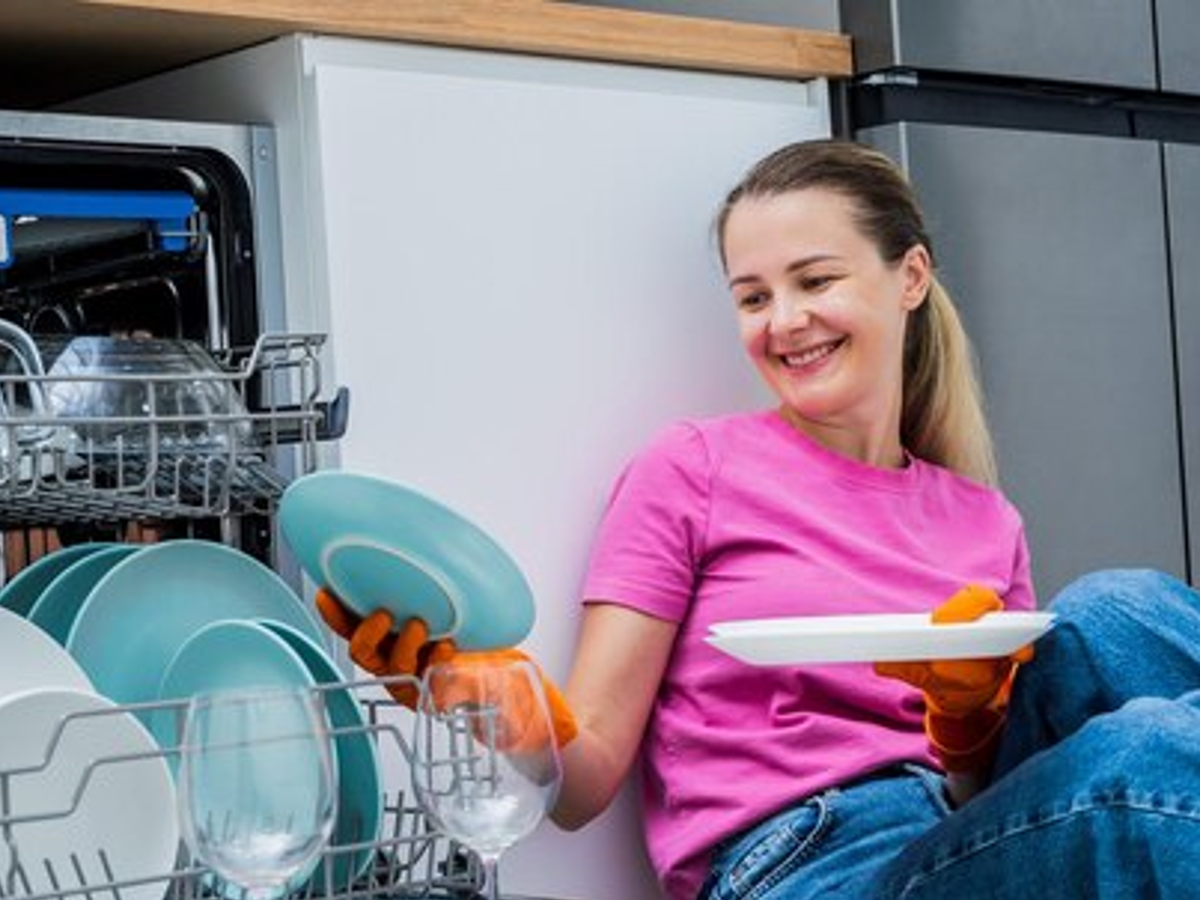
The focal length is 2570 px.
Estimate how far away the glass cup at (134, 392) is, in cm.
168.0
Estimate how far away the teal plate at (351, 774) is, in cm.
172.3
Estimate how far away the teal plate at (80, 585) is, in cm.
181.0
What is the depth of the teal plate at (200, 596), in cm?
178.0
